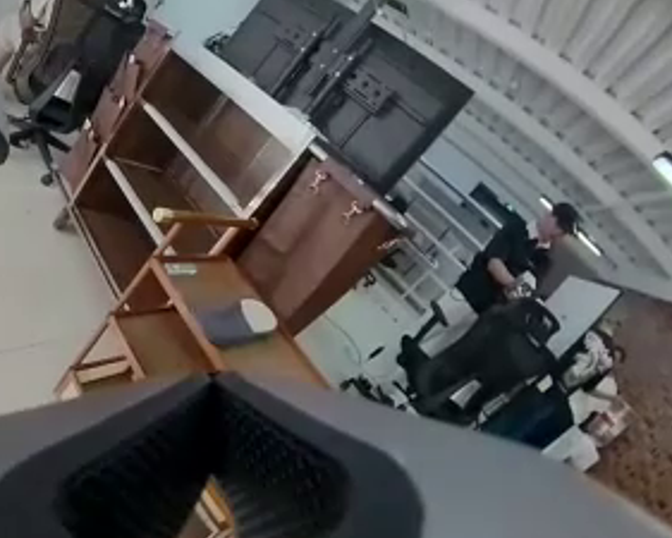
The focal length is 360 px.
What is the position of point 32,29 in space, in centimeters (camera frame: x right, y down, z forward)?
(-153.1, -123.3, 117.1)

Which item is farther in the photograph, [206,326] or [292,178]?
[292,178]

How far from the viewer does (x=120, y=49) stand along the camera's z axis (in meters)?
1.304

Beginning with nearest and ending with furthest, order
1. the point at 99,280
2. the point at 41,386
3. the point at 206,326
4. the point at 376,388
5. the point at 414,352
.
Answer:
the point at 206,326 → the point at 41,386 → the point at 99,280 → the point at 414,352 → the point at 376,388

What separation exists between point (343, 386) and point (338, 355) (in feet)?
1.114

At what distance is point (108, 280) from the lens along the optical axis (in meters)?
1.278

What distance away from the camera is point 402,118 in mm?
1561

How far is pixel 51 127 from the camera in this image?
132.6 centimetres

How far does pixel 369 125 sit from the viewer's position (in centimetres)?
159.7

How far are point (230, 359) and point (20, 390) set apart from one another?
31.00 inches

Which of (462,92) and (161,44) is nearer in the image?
(161,44)

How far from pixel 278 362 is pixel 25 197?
154.7cm

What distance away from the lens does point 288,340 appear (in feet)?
3.203

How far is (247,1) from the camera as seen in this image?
9.870 ft

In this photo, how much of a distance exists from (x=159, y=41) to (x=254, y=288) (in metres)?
1.033

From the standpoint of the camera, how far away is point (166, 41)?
109.4 cm

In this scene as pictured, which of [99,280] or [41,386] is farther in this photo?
[99,280]

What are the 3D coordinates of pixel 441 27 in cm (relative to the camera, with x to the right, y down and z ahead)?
(128.0, -248.1, 347.4)

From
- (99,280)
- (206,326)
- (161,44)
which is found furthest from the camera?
(99,280)

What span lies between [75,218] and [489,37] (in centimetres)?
336.3

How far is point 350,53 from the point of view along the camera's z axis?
1480 mm

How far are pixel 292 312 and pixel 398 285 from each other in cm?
433.4

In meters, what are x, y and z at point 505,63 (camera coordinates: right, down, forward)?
(1.804, -1.914, 3.303)
